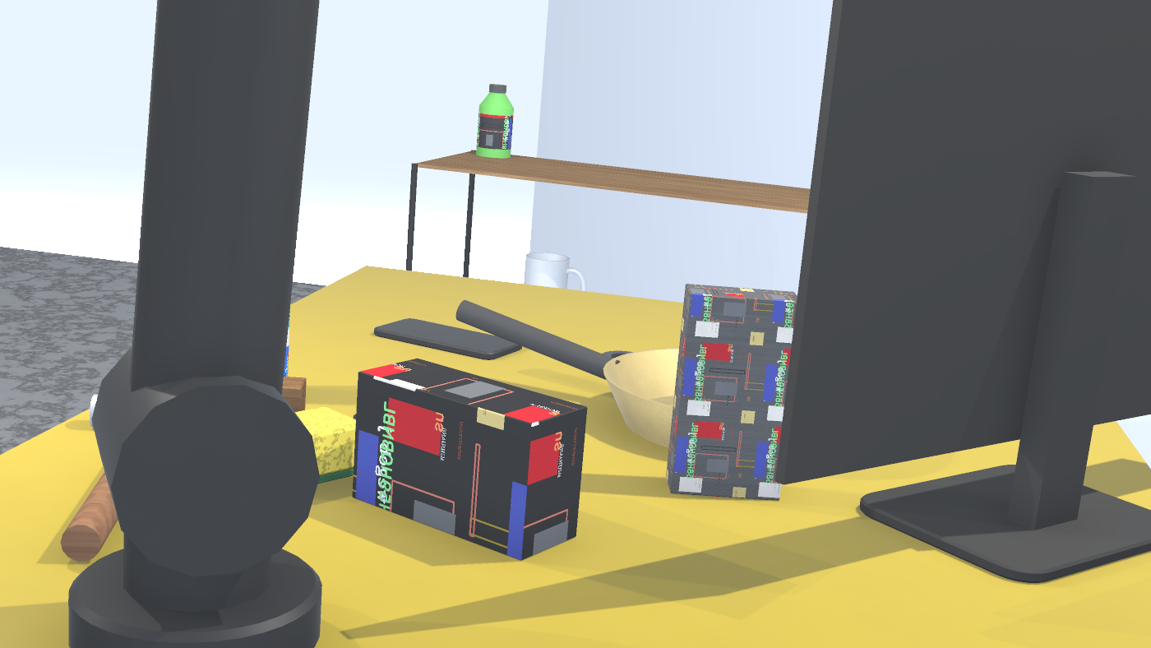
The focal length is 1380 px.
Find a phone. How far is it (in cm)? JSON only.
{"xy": [447, 339], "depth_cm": 149.0}
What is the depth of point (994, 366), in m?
1.019
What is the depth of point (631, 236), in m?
5.619
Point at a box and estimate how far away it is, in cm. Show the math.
Location: (730, 391)
Edge pixels: (722, 495), (740, 287)
Size in the image = √((740 − 722)² + (495 − 287)²) = 209 px
Actual size ≈ 16.6 cm
Depth = focal length × actual size ÷ size in the image = 1380 × 16.6 ÷ 209 = 109.6 cm
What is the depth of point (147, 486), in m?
0.703
